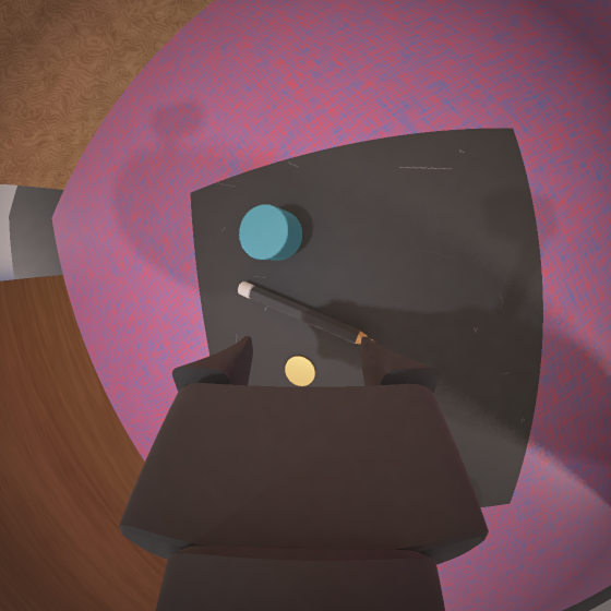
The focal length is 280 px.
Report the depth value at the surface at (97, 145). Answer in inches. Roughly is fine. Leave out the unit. 11
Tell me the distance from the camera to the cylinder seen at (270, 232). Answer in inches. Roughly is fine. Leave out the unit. 7
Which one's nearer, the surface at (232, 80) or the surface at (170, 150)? surface at (232, 80)
